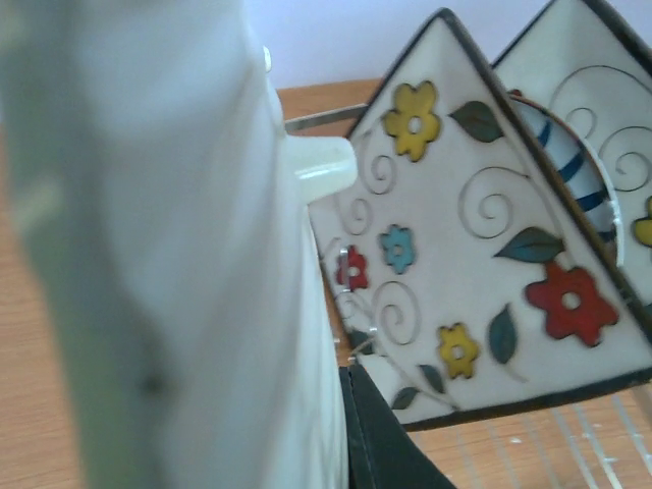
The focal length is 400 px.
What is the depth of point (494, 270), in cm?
22.2
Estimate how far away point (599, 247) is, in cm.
16.5
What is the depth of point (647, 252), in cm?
22.9
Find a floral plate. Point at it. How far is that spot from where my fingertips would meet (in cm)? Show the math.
Where the fingertips would meet: pixel (328, 391), depth: about 9.5 cm
Floral plate: pixel (485, 301), depth: about 22.8 cm
Forward = object depth - fingertip depth = 22.8 - 9.5 = 13.3 cm
Right of the fingertips: about 9.2 cm
Down from the fingertips: about -0.3 cm
Distance = sqrt(forward^2 + right^2 + down^2) = sqrt(13.3^2 + 9.2^2 + (-0.3)^2) = 16.2 cm
